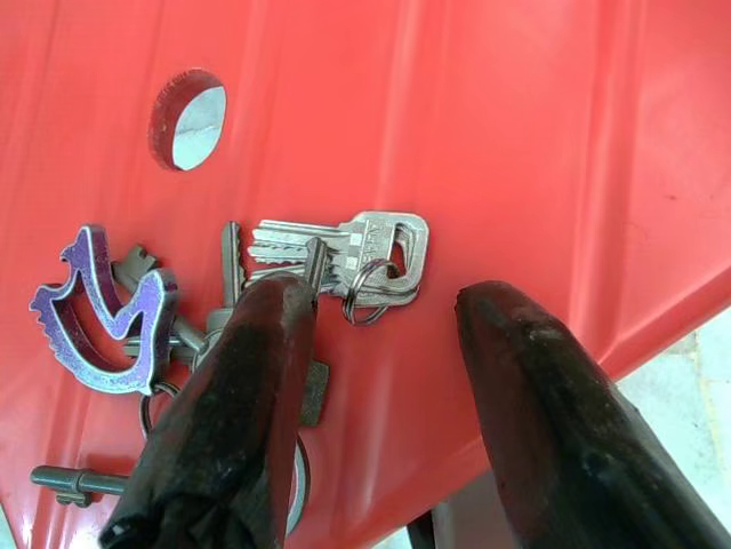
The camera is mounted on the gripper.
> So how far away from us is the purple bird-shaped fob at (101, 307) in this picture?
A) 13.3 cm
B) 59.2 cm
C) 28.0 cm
A
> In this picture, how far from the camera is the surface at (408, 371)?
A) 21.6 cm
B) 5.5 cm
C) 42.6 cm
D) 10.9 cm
D
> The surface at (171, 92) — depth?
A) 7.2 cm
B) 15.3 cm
B
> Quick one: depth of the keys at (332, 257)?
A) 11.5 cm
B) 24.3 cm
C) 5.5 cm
A
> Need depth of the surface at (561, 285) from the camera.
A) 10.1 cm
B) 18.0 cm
A
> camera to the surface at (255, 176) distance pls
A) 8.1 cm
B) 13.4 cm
B
